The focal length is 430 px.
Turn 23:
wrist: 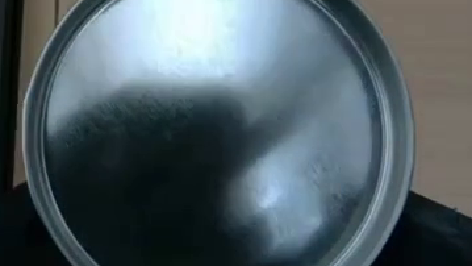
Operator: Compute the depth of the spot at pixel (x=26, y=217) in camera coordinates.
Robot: Its depth is about 6.9 centimetres.
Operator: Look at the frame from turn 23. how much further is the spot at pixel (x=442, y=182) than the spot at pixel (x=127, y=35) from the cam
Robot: By about 11.6 centimetres.
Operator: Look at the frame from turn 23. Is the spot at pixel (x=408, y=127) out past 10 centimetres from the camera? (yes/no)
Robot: no
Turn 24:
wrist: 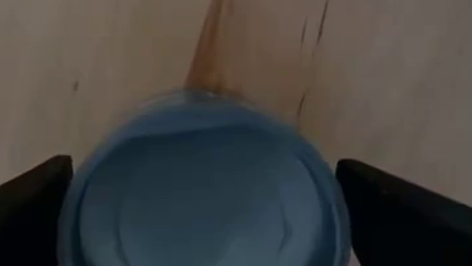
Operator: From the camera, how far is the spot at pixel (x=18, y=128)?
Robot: The camera is 11.6 centimetres from the spot at pixel (x=18, y=128).
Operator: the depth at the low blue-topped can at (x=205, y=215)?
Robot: About 9.6 centimetres from the camera.
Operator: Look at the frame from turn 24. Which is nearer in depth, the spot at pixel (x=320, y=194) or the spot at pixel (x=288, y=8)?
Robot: It looks like the spot at pixel (x=320, y=194) is nearer.
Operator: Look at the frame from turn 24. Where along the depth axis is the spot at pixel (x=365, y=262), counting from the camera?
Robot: I'd estimate 10.1 centimetres.
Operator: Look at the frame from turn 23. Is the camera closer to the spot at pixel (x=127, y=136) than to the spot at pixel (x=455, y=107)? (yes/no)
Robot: yes
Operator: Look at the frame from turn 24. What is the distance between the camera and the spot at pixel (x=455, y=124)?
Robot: The depth is 13.9 centimetres.
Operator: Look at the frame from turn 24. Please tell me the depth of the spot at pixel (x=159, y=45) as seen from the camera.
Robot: It's roughly 11.8 centimetres from the lens.
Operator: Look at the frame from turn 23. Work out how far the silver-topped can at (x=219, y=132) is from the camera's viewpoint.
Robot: 7.7 centimetres, roughly.
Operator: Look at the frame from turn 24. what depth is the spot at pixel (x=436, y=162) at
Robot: About 14.0 centimetres.
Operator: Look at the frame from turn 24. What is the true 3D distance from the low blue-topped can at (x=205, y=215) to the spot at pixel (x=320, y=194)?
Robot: roughly 2.6 centimetres
